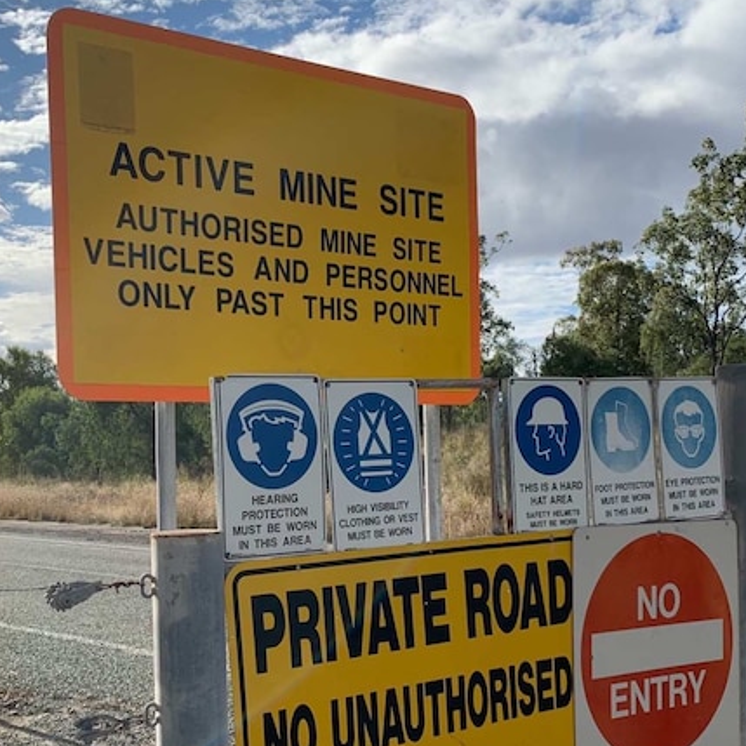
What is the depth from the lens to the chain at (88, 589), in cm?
246.7
